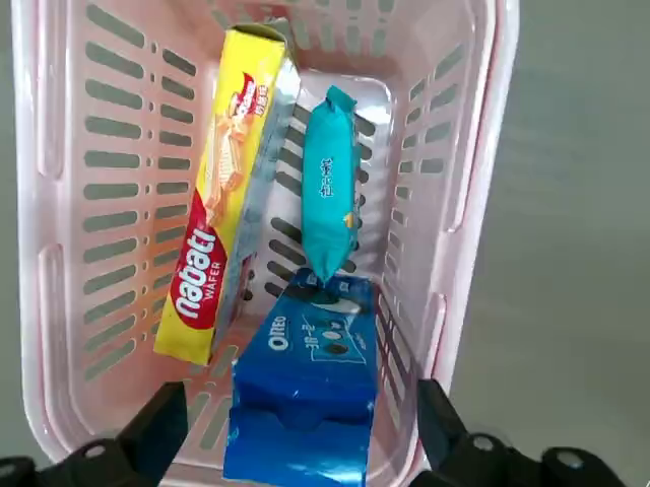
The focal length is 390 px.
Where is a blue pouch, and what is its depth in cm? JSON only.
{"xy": [305, 407], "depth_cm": 15.6}
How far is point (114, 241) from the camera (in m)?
0.223
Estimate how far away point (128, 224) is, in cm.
23.3
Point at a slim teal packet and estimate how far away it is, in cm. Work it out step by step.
Pixel: (332, 198)
Edges: (327, 281), (333, 86)
Span in the image = √((333 - 327)² + (281 - 86)²) = 195 px
Physical span ≈ 13.1 cm
Depth = focal length × physical span / span in the image = 390 × 13.1 / 195 = 26.2 cm
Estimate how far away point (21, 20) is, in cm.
15.7
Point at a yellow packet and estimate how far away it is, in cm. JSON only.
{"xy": [217, 250], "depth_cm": 22.7}
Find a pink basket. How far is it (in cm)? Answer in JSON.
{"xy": [60, 204], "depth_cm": 18.2}
